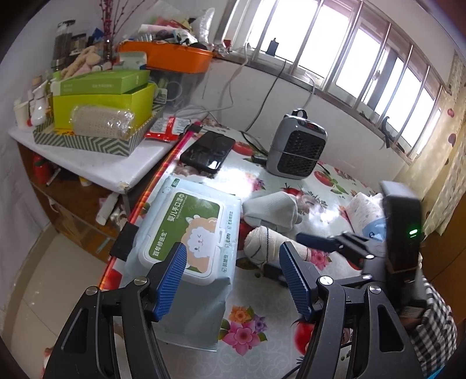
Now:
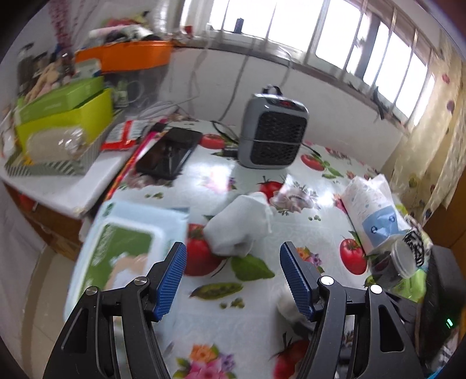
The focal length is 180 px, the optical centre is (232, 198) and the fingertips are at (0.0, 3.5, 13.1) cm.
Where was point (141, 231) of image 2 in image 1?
[208, 203]
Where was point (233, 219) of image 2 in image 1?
[270, 208]
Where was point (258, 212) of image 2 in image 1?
[288, 206]
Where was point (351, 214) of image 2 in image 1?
[353, 223]
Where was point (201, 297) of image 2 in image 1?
[239, 266]
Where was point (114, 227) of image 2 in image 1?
[184, 195]
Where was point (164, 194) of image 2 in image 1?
[207, 183]
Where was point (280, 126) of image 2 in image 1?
[305, 144]
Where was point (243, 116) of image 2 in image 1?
[276, 131]
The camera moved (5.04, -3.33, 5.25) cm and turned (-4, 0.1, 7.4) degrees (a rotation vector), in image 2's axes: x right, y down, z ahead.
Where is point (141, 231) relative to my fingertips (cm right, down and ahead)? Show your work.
In image 1: (208, 203)
Lens distortion: too large to triangulate
Depth by eye: about 13.2 cm
Right of the camera: about -7.4 cm
Down from the camera: about 2.7 cm
From the fingertips = (right, down, depth) - fingertips = (-7.4, 2.7, 13.2) - (0.0, 3.5, 13.1) = (-7.4, -0.8, 0.1) cm
Would closing now pinch that exact spot? no
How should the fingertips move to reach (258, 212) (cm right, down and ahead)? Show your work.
In image 1: (288, 206)
Lens distortion: too large to triangulate
Depth by eye: about 18.0 cm
Right of the camera = (x - centre x) * depth / focal length = (258 - 232) * 18.0 / 180 = 2.6 cm
Down from the camera = (y - centre y) * depth / focal length = (212 - 198) * 18.0 / 180 = 1.4 cm
From the fingertips = (right, down, depth) - fingertips = (2.6, 1.4, 18.0) - (0.0, 3.5, 13.1) = (2.6, -2.1, 4.9) cm
Would closing now pinch that exact spot? no
